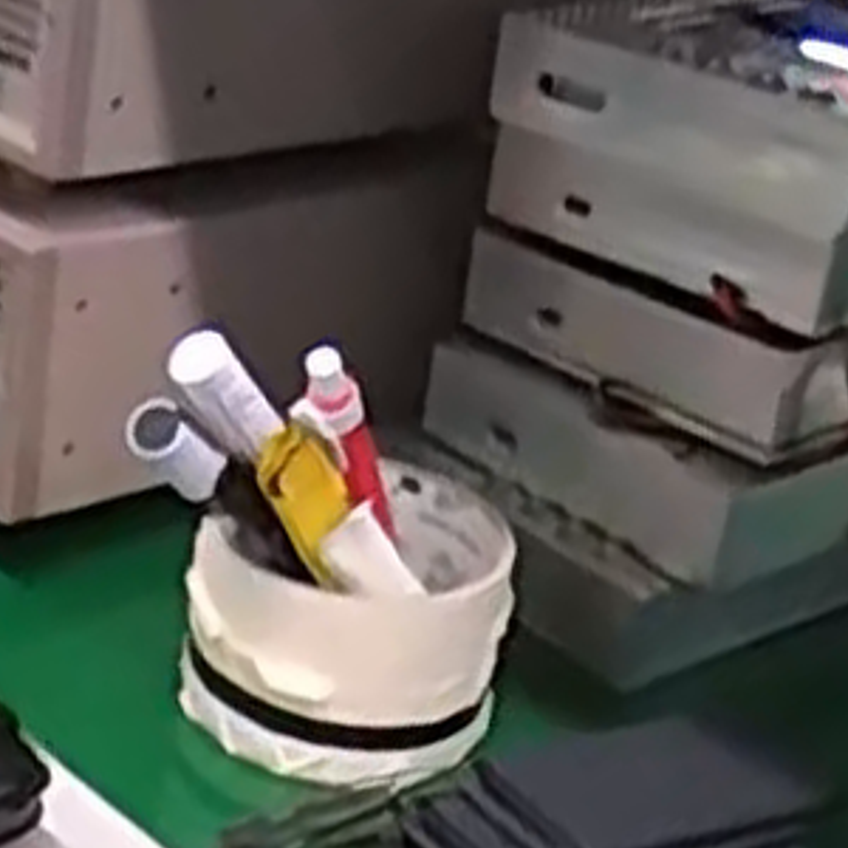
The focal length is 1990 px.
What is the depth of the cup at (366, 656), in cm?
54.1
